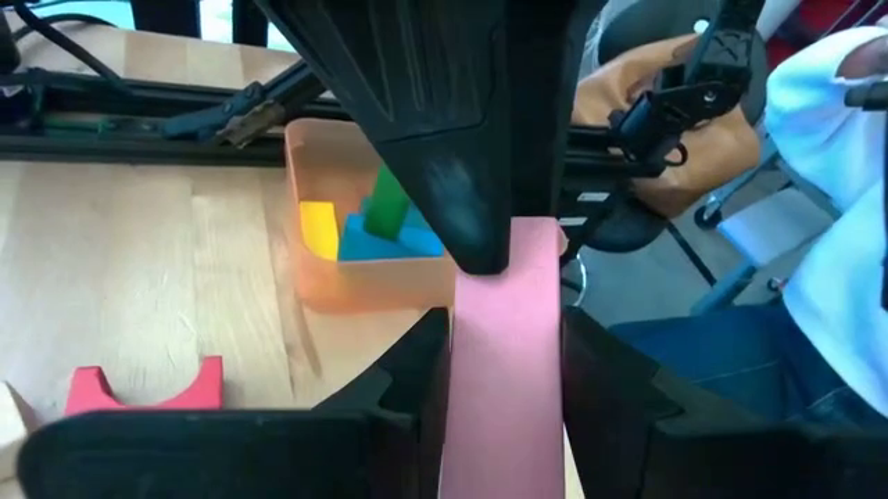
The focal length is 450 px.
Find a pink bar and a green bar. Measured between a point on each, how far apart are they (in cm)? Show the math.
Pink bar: pixel (504, 448), depth ≈ 9.2 cm
Green bar: pixel (390, 201), depth ≈ 30.6 cm
Difference in the image plane ≈ 9.1 cm
Depth difference = 30.6 - 9.2 = 21.4 cm
Distance = sqrt(difference in the image plane^2 + depth difference^2) = sqrt(9.1^2 + 21.4^2) = 23.3 cm
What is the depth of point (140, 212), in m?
0.296
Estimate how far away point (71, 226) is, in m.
0.274
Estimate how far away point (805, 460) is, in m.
0.038
